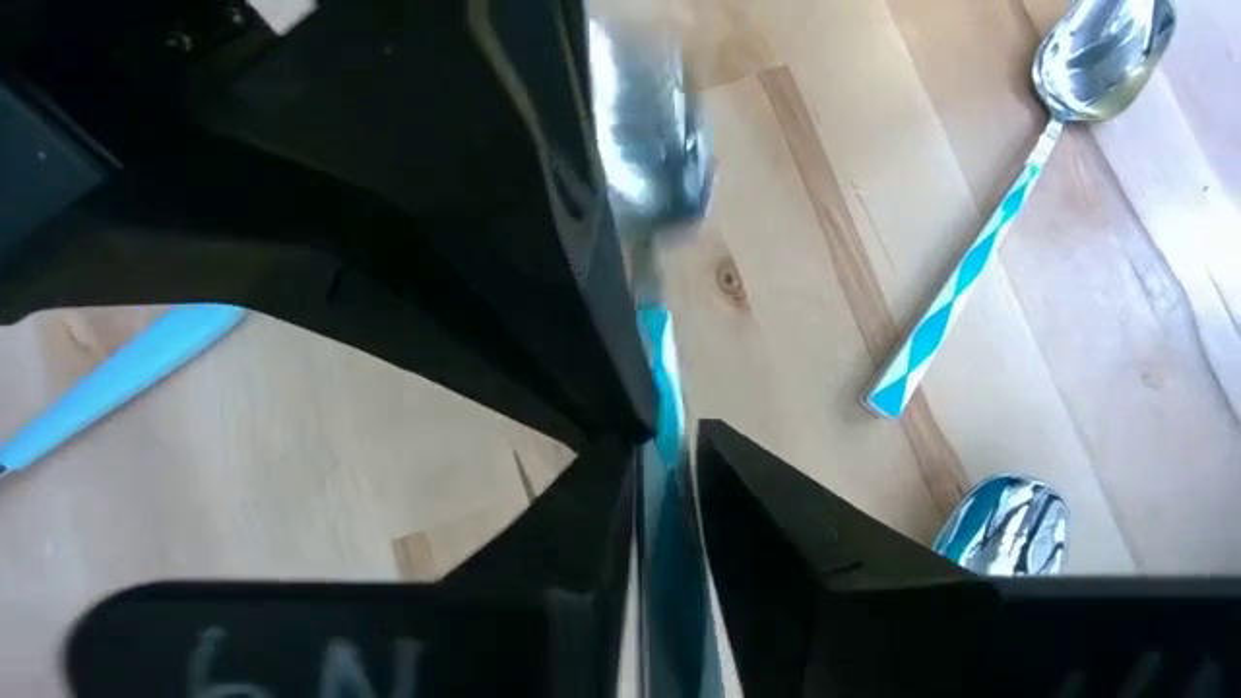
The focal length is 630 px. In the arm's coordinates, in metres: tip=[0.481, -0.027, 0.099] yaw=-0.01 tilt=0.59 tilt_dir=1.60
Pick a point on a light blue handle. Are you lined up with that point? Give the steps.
Light blue handle: at (662, 398)
Where the gripper would land: (658, 470)
Gap right in the image ≈ -0.003 m
Gap up in the image ≈ 0.010 m
Image right, in the arm's axes = (cos(yaw), sin(yaw)) = (cos(-0.01), sin(-0.01)) = (1.000, -0.010)
Image up, in the arm's axes = (-sin(yaw), cos(yaw)) = (0.010, 1.000)
Move = gap right · image right + gap up · image up = -0.003 · (1.000, -0.010) + 0.010 · (0.010, 1.000) = (-0.003, 0.010) m
New position = tip + move = (0.481, -0.027) + (-0.003, 0.010) = (0.478, -0.017) m
Distance to move = √((-0.003)² + 0.010²) = 0.010 m
Lined up (within 0.02 m)? 0.010 < 0.02, so yes
